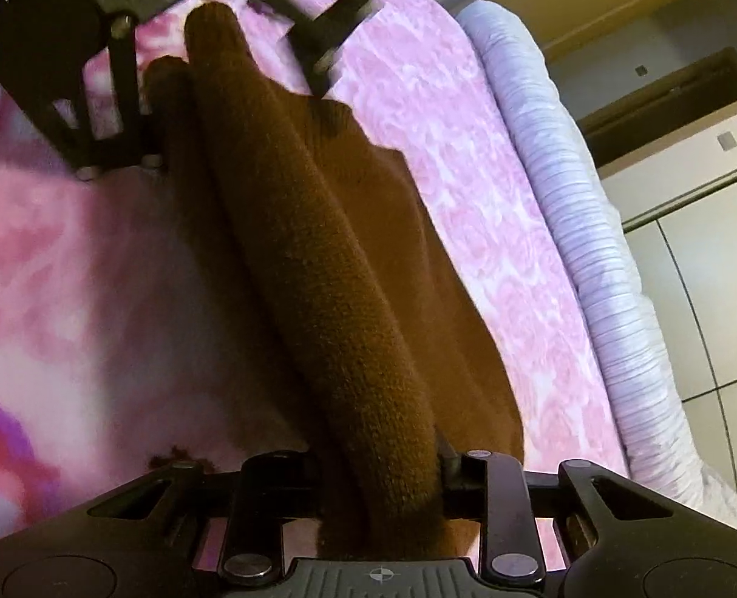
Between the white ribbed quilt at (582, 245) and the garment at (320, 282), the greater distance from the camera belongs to the white ribbed quilt.
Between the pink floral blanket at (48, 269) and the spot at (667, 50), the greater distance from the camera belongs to the spot at (667, 50).
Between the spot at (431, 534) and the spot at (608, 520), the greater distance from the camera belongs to the spot at (431, 534).
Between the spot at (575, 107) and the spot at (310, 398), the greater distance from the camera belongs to the spot at (575, 107).
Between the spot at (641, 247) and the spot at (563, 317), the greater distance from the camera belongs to the spot at (641, 247).
